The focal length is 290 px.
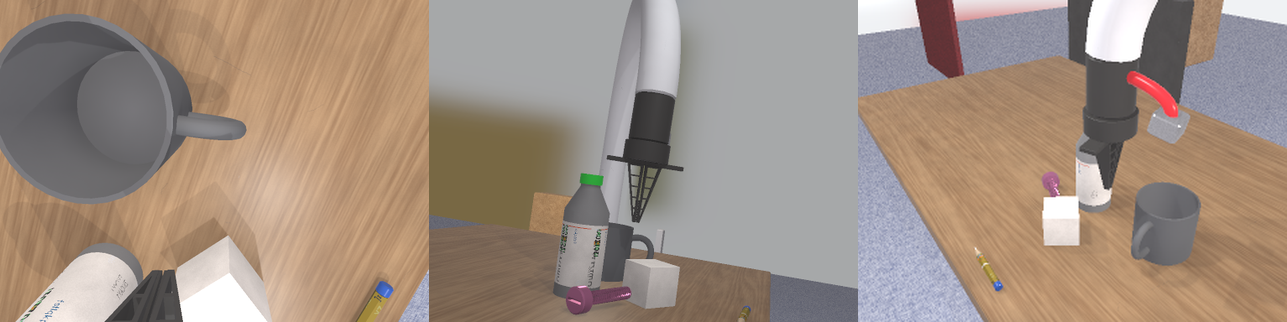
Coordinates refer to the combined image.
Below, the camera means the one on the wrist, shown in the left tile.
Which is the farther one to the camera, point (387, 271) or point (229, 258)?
point (387, 271)

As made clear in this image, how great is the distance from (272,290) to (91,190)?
17.0 centimetres

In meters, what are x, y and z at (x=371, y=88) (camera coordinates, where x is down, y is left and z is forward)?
(-0.051, -0.111, 0.201)

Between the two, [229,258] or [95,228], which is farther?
[95,228]

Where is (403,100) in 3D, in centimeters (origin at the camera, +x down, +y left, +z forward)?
(-4.3, -13.4, 20.2)

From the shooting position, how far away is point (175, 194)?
222 millimetres

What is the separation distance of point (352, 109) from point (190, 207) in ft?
0.46

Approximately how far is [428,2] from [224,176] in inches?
7.07

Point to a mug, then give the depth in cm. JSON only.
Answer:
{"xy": [94, 109], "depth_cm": 20.7}

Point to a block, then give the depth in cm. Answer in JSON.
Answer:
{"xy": [221, 287], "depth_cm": 18.1}

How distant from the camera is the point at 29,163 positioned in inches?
5.69

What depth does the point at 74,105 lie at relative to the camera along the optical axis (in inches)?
8.00

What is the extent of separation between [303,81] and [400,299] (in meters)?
0.20

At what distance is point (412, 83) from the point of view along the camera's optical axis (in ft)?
0.66

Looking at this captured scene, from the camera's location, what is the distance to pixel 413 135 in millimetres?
207

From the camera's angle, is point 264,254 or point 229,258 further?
point 264,254

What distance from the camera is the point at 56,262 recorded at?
0.781ft

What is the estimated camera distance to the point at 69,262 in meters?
0.24

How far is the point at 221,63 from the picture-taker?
0.20 m
